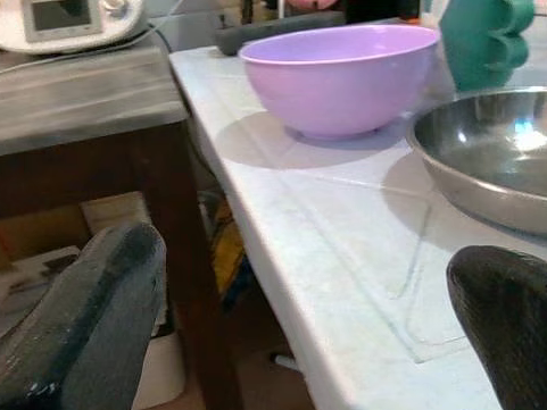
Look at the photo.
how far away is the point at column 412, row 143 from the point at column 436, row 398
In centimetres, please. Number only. 14.1
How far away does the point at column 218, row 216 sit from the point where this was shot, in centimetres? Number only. 87.3
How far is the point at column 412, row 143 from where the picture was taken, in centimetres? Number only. 24.2
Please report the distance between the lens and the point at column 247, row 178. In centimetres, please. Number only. 30.1
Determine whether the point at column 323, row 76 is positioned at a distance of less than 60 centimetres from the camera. yep
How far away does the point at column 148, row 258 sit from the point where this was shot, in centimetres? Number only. 8.8
